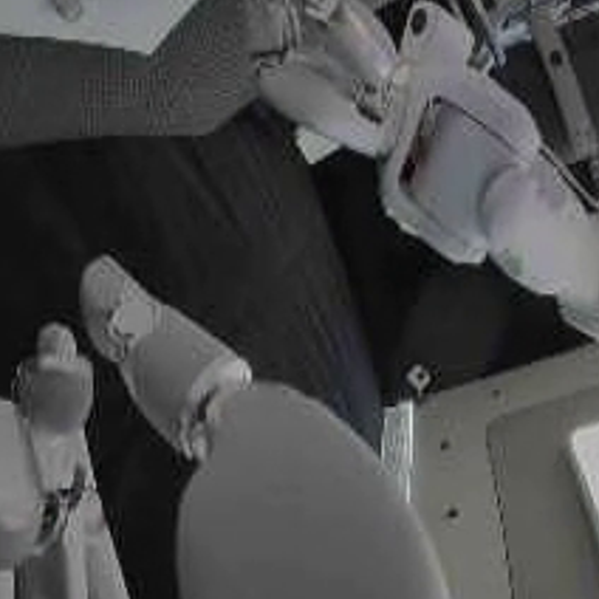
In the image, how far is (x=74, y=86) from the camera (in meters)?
0.33

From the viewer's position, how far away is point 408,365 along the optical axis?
3023 mm

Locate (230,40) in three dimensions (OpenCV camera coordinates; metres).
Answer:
(-0.069, -0.279, 0.484)

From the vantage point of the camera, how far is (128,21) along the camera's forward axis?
30.2 centimetres

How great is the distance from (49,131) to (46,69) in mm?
107

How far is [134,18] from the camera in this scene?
1.000 feet

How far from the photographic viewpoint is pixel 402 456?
2.59m

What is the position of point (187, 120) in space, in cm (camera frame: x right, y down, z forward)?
(-18.1, -26.6, 66.0)

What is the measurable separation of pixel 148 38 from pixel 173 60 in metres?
0.09

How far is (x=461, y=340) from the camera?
2.80 m

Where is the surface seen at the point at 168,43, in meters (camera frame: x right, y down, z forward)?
(-0.124, -0.237, 0.391)

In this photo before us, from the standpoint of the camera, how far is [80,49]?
28.8 cm

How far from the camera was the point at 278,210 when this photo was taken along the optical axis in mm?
1907

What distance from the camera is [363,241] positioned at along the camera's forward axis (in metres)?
3.01
